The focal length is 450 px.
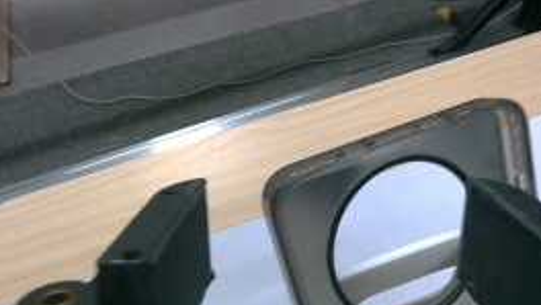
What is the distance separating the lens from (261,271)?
0.243m

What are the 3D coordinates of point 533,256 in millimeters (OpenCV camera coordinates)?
(45, 18, 71)

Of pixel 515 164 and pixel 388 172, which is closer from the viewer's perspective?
pixel 515 164

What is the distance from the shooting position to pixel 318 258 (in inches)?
4.60

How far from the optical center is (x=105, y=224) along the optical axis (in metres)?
0.302

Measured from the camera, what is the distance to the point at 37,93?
1.503 m

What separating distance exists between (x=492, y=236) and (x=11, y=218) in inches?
12.70

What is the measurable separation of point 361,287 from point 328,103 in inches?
9.48

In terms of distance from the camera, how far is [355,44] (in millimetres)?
1515

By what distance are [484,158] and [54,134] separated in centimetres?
143.5

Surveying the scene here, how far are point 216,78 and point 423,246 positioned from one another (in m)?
1.373

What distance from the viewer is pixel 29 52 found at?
165.8cm

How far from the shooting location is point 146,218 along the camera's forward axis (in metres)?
0.085

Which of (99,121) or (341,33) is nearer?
(99,121)

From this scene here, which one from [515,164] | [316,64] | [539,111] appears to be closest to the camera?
[515,164]

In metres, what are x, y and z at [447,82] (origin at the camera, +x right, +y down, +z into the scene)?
(0.147, -0.058, 0.363)

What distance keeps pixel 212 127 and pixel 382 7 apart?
2.663ft

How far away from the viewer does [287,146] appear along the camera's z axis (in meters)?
0.331

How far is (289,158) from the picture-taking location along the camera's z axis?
1.058 feet

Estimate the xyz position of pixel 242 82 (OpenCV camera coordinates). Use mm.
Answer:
(-84, -219, 1439)

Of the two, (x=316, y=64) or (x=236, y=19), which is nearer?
(x=316, y=64)

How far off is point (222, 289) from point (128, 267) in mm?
179

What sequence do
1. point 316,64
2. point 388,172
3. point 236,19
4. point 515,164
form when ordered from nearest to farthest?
1. point 515,164
2. point 388,172
3. point 316,64
4. point 236,19
